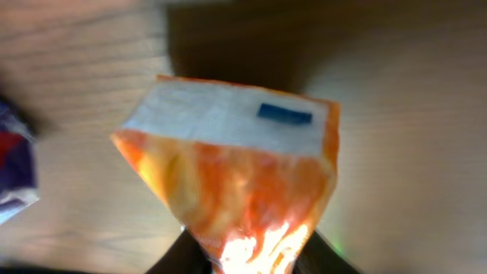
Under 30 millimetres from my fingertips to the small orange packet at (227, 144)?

no

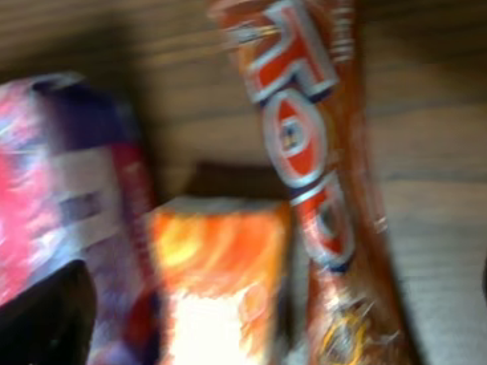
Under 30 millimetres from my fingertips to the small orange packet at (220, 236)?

no

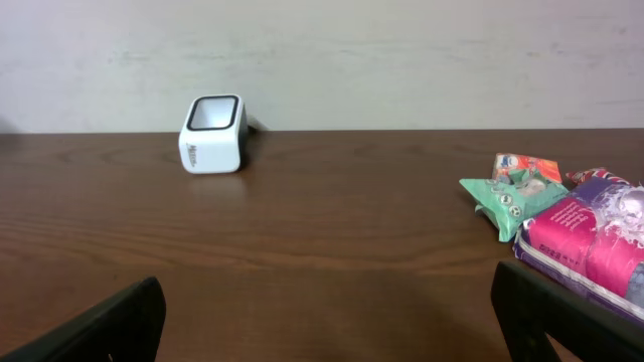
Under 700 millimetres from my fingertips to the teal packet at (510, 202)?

yes

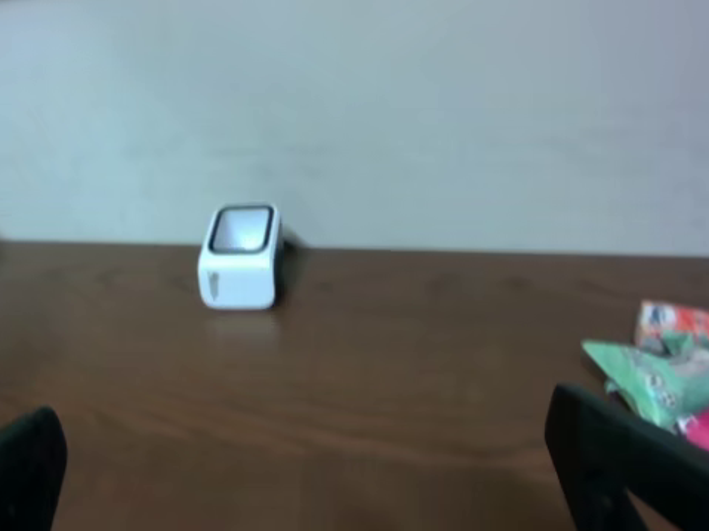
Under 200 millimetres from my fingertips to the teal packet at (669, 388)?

no

